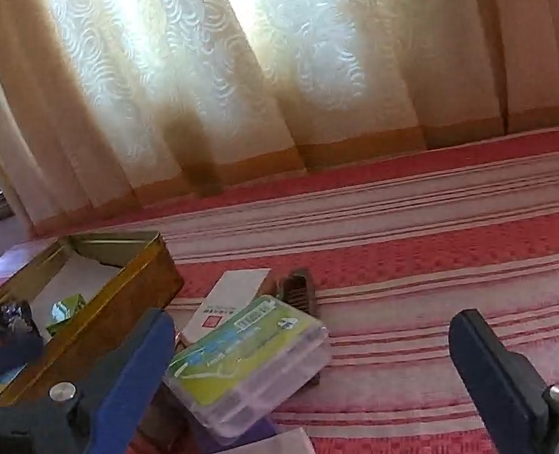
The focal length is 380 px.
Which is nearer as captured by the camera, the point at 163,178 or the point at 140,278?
the point at 140,278

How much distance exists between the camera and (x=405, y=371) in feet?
0.614

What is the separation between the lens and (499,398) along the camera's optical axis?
72 millimetres

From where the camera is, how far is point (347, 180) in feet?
1.393

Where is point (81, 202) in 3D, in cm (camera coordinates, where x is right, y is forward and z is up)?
(-32.9, 57.4, 3.7)

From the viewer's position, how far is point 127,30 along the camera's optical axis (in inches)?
17.57

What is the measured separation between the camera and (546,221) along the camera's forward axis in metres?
0.244

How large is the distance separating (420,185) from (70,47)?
467 mm

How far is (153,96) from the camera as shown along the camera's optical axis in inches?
19.35

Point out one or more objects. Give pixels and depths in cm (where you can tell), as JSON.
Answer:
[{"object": "clear case", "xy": [244, 352]}, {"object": "tray wall", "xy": [119, 295], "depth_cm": 27.4}]

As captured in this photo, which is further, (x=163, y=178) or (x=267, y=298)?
(x=163, y=178)

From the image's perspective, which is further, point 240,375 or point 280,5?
point 280,5

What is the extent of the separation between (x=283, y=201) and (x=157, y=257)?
0.168 metres

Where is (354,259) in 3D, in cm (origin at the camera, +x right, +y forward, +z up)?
(5.8, 29.3, -2.5)

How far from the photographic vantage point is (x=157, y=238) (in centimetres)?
31.5

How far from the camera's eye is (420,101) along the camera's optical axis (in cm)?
40.9

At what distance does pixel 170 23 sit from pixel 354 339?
1.313 ft

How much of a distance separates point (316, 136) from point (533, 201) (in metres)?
0.267
